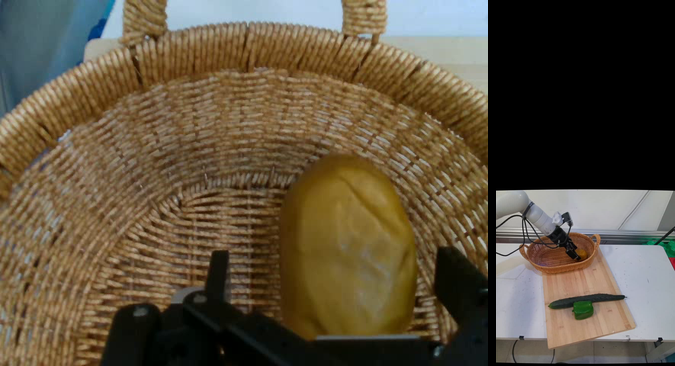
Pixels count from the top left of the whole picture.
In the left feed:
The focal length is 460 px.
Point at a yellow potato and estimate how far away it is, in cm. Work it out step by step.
Pixel: (347, 241)
Edge pixels: (280, 248), (415, 244)
Apparent span = √((415 - 280)² + (248 - 244)²) = 135 px
Actual span ≈ 5.2 cm
Depth = focal length · actual span / apparent span = 460 · 5.2 / 135 = 17.7 cm
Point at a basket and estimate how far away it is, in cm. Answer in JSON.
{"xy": [252, 54], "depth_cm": 20.2}
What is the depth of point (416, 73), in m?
0.192
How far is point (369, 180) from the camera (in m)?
0.187
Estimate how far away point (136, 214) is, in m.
0.237
